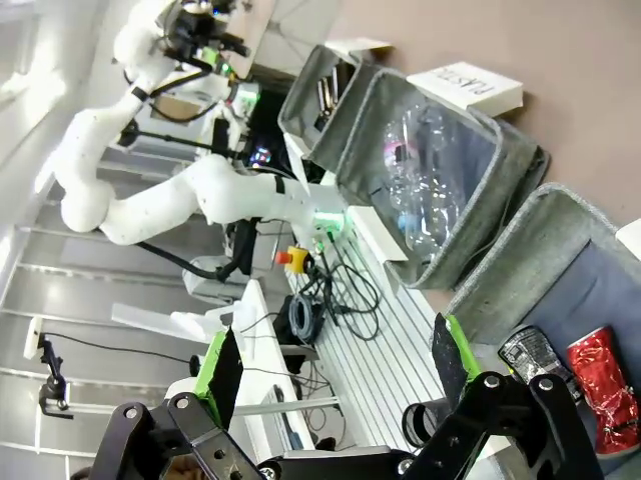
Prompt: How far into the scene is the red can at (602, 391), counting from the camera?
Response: approx. 9.7 inches

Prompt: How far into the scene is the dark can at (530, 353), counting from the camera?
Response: approx. 12.6 inches

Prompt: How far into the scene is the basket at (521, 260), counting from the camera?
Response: approx. 13.6 inches

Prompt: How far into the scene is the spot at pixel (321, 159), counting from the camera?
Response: approx. 26.2 inches

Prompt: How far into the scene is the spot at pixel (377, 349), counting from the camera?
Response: approx. 32.1 inches

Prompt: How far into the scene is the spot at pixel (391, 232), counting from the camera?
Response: approx. 21.0 inches

